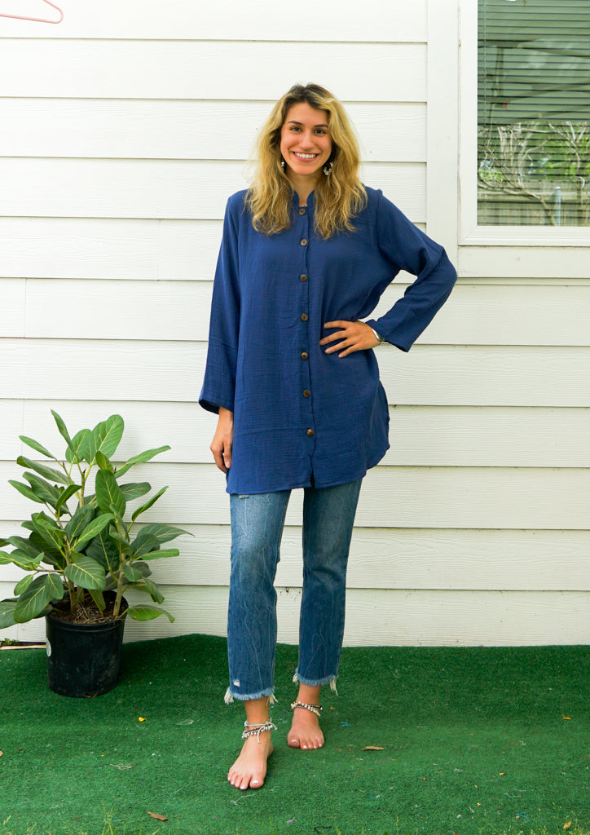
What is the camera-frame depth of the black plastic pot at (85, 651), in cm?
215.4
